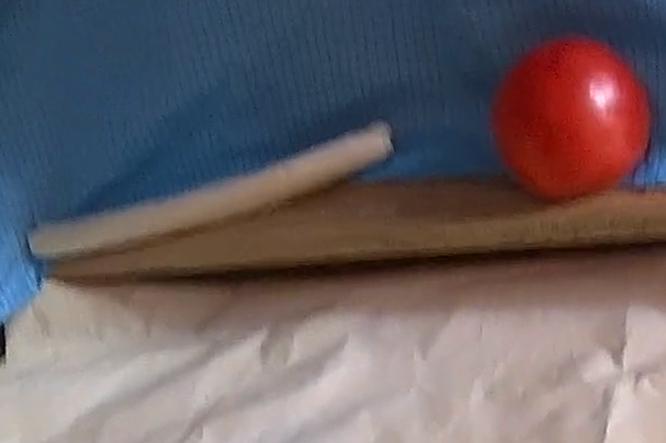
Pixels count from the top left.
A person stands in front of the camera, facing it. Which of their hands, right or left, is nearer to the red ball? left
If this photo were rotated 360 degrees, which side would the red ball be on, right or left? right
